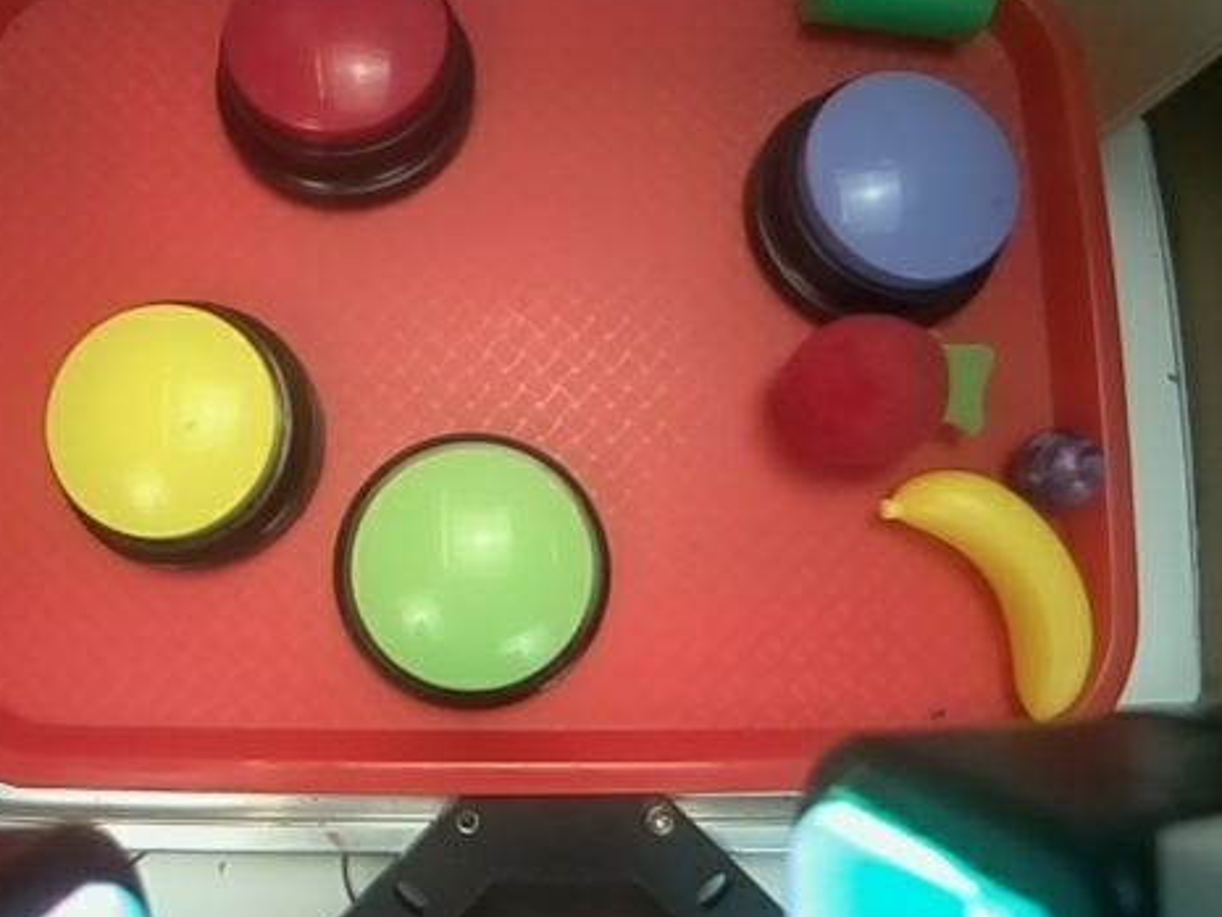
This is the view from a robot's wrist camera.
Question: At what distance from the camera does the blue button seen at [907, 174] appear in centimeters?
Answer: The blue button seen at [907, 174] appears at a camera distance of 26.4 centimetres.

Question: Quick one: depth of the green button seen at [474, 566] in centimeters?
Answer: Measured from the camera, the green button seen at [474, 566] is 25.2 centimetres away.

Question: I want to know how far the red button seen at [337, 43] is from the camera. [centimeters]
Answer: The estimated depth of the red button seen at [337, 43] from the camera is 25.6 centimetres.

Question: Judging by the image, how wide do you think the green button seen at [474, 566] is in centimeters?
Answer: Edge to edge, the green button seen at [474, 566] spans 8.0 centimetres.

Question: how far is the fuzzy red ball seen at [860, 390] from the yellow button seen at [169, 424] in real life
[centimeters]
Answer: Between the yellow button seen at [169, 424] and the fuzzy red ball, the distance is 20.3 centimetres.

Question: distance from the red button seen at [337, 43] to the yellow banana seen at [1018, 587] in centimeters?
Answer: The straight-line distance between the red button seen at [337, 43] and the yellow banana is 27.5 centimetres.

